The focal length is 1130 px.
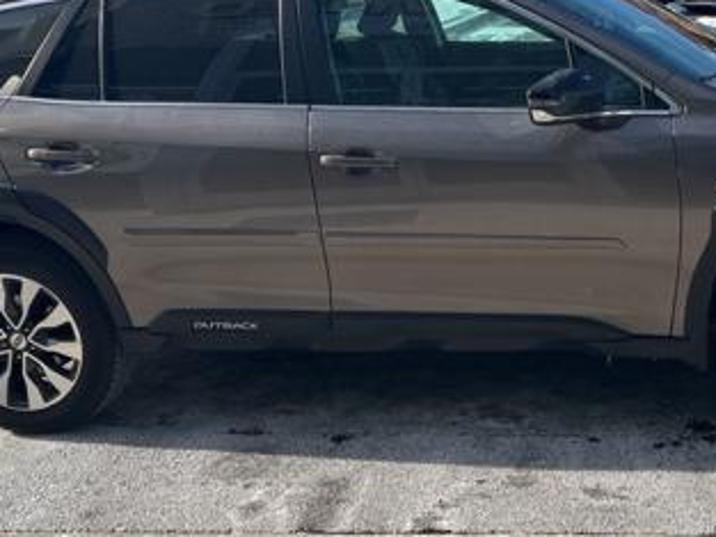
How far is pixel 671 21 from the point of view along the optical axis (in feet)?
13.4

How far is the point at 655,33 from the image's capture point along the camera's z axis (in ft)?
12.4

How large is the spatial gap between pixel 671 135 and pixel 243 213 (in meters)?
1.41

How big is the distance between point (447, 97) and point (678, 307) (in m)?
0.99

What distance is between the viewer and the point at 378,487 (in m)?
3.67

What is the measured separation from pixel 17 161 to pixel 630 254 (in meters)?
2.08

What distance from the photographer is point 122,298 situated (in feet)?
13.2

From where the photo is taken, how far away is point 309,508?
360 cm

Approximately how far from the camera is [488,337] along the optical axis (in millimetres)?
3694

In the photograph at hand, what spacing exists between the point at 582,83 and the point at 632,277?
2.08 feet

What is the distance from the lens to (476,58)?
362 centimetres

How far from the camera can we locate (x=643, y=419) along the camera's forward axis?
3889 mm

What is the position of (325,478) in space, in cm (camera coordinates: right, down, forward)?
(-10, 67, 376)

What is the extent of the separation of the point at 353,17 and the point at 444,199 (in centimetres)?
71

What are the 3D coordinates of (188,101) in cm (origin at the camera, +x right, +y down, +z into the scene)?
(-56, -56, 384)

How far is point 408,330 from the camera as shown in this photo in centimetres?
377

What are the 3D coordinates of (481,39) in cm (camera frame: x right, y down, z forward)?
(40, -74, 360)

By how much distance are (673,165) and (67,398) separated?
2.27 meters
